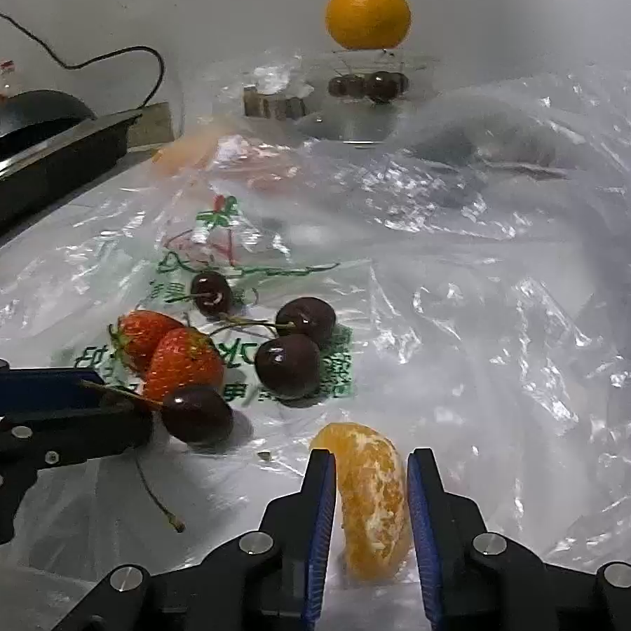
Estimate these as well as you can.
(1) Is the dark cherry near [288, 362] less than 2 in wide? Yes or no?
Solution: Yes
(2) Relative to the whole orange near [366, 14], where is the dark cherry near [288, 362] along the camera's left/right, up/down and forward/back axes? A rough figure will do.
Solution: 1 in to the left, then 14 in down, then 7 in back
